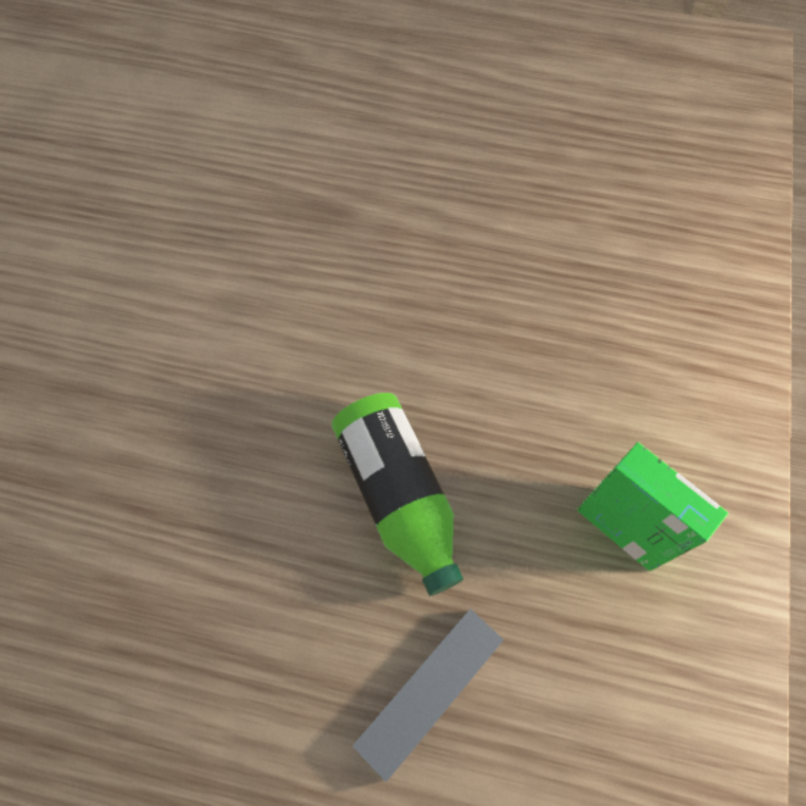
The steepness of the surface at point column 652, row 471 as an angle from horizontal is 0°.
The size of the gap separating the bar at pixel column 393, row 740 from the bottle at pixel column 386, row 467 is 0.8 inches.
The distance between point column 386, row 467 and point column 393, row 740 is 7.8 inches.
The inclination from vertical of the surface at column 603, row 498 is 0°.
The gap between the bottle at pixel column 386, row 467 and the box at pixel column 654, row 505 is 4.2 inches.
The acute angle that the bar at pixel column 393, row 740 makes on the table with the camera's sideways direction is 47°.
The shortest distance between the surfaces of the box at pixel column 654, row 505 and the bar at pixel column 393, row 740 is 4.9 inches.
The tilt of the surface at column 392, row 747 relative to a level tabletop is 0°.
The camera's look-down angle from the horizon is 67°.
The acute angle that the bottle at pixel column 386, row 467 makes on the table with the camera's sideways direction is 66°.
